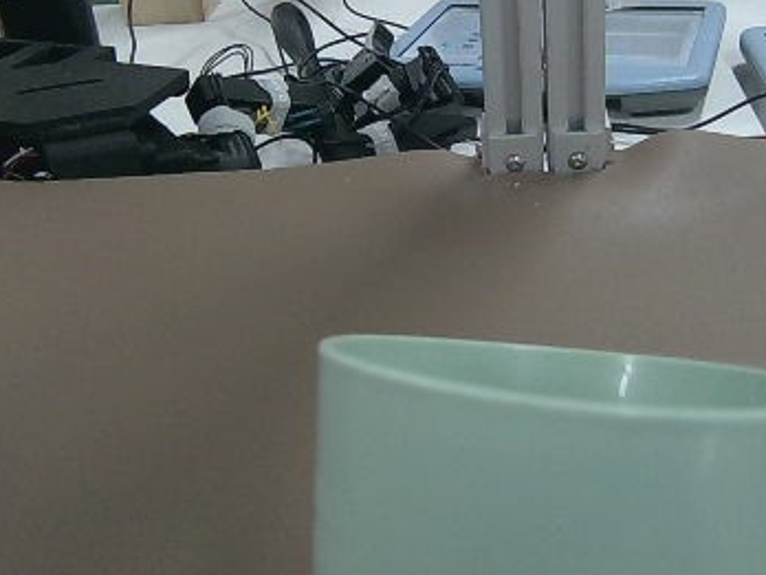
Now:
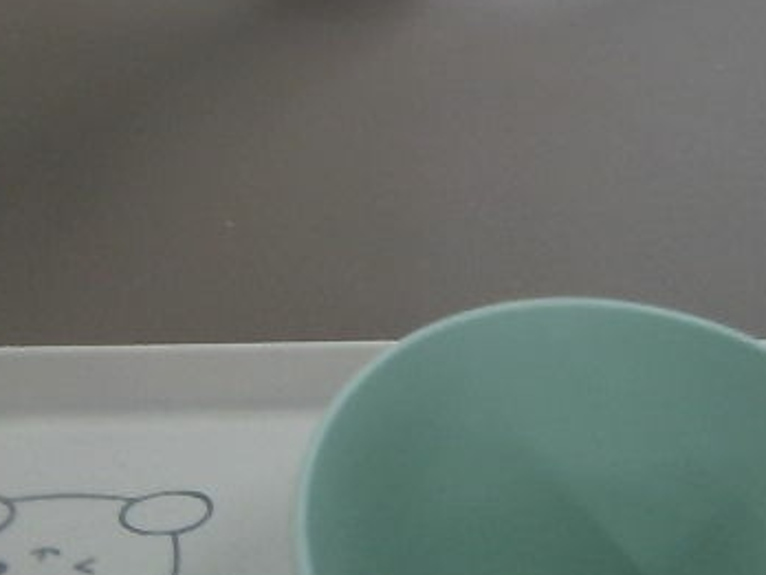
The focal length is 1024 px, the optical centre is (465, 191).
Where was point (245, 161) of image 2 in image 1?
hidden
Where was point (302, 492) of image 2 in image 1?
out of view
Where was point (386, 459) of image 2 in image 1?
out of view
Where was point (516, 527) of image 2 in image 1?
out of view
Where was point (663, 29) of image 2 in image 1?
out of view
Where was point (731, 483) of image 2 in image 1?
out of view
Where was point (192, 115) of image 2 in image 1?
hidden
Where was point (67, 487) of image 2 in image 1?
out of view
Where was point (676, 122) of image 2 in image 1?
out of view
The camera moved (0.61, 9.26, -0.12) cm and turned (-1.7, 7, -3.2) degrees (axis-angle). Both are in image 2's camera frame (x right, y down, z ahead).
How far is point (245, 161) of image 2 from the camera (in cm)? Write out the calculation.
Same point in image 1: hidden, so can't triangulate
Depth by eye ≈ 36.5 cm
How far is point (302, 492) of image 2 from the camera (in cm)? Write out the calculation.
Same point in image 1: out of view, so can't triangulate
Depth by eye ≈ 13.0 cm
